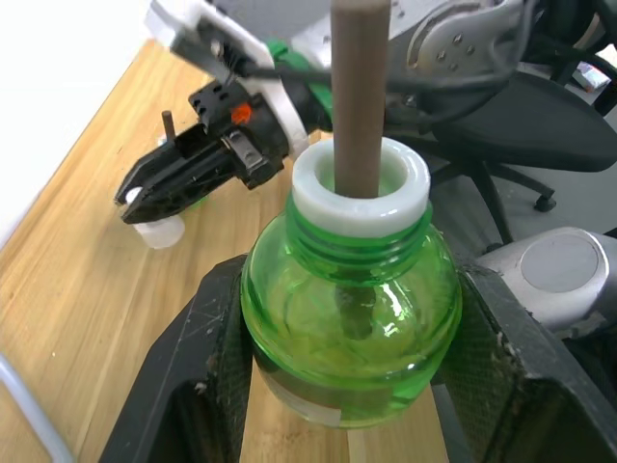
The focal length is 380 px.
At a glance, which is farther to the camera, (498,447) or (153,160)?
(153,160)

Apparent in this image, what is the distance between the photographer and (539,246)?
295 millimetres

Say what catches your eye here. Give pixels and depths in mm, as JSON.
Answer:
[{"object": "green bottle", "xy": [349, 327], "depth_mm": 64}]

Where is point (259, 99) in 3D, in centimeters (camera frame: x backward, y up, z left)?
(-20.6, 6.8, 2.5)

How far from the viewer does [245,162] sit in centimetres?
21.1

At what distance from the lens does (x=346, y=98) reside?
0.055 m

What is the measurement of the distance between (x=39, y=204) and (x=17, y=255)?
2.00 inches

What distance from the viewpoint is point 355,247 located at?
6.0 cm

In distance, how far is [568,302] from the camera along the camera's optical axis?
0.875 feet

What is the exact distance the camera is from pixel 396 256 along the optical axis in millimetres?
62

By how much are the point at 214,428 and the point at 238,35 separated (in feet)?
0.562

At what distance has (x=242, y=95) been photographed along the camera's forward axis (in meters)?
0.203

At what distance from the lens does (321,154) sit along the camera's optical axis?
68 mm

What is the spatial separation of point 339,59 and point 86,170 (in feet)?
1.130

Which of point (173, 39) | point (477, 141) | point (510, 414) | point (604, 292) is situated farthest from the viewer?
point (477, 141)

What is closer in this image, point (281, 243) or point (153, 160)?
point (281, 243)

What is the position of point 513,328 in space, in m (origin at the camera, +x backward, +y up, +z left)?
(-0.063, -0.017, -0.035)
